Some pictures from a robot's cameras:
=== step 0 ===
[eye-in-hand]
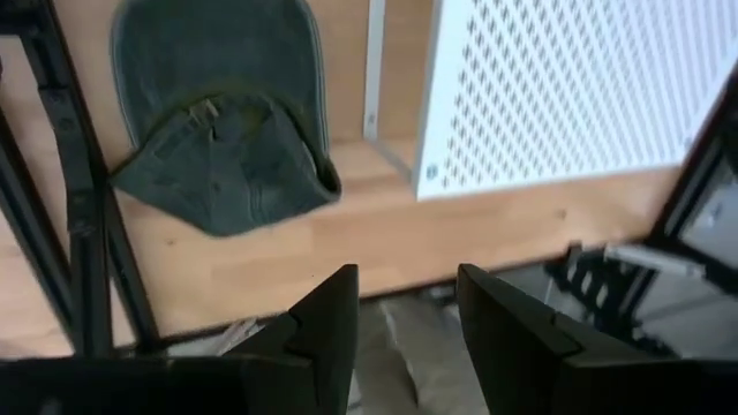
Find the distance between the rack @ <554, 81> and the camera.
That's 0.283 m.
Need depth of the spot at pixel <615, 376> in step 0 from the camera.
Estimated at 0.047 m.
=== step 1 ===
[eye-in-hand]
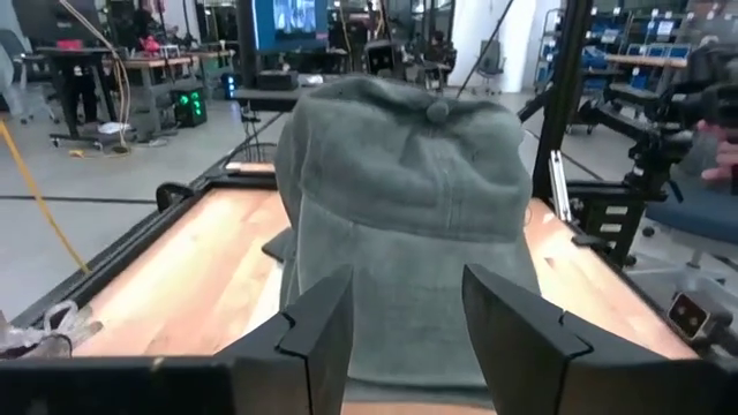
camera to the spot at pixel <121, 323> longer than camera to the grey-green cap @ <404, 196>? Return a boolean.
True
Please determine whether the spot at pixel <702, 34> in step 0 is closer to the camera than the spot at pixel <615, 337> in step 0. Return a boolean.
True
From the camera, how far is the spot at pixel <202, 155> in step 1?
Its depth is about 3.872 m.
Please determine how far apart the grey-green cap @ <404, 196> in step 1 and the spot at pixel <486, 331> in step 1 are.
Approximately 0.123 m.
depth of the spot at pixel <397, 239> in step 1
It's 0.206 m away.
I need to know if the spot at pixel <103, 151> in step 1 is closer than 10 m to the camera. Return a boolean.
True
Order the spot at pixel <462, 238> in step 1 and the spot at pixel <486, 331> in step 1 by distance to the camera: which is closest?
It looks like the spot at pixel <486, 331> in step 1 is nearer.
